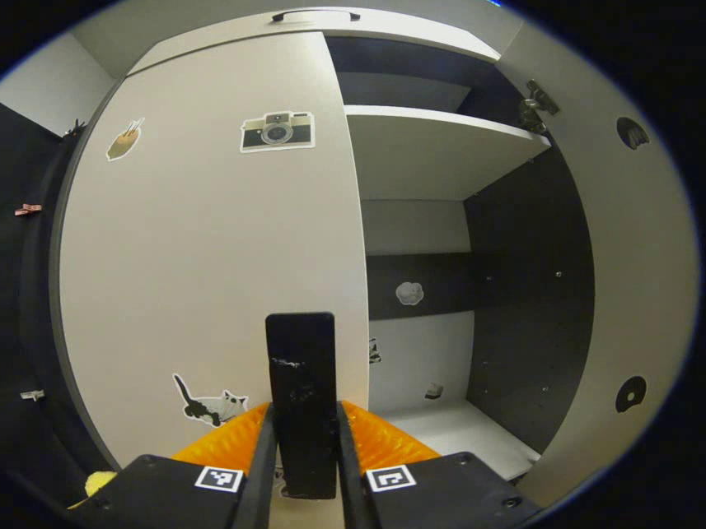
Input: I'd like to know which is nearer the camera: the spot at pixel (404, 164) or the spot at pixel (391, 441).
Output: the spot at pixel (391, 441)
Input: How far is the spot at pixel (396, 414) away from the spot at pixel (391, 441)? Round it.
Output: about 42 cm
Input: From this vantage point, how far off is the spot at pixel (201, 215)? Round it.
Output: about 14 cm
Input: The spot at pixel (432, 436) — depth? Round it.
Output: about 33 cm
